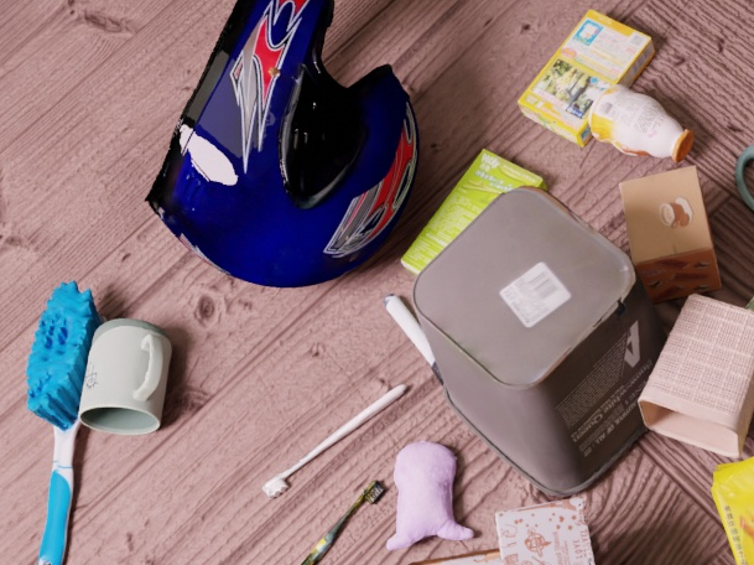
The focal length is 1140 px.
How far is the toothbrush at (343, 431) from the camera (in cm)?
116.0
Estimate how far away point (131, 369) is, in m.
1.16
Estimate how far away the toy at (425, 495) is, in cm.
110.1
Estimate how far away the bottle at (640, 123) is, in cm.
118.3
